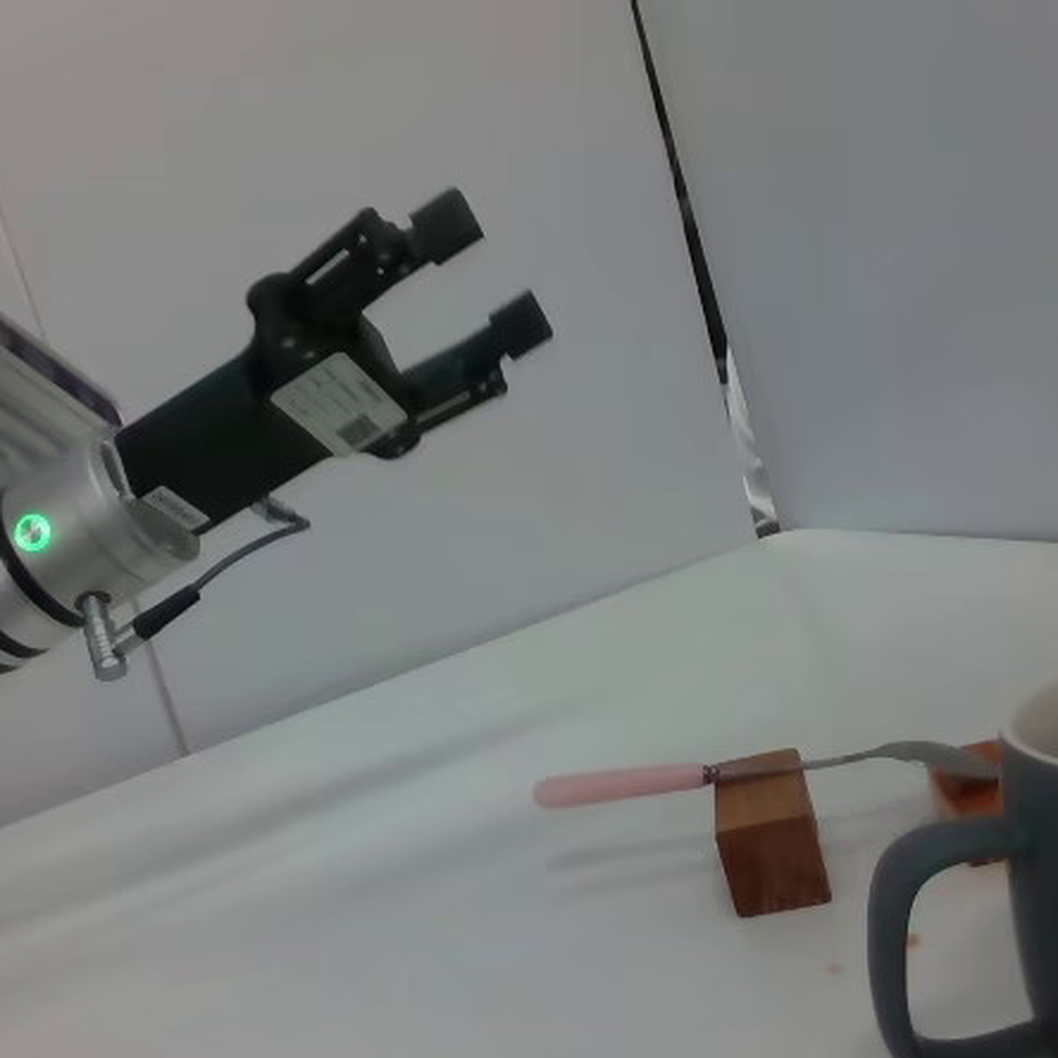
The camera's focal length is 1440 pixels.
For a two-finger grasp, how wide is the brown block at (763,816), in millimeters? 30
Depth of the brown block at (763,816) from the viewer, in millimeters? 447
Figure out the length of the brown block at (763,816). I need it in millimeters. 43
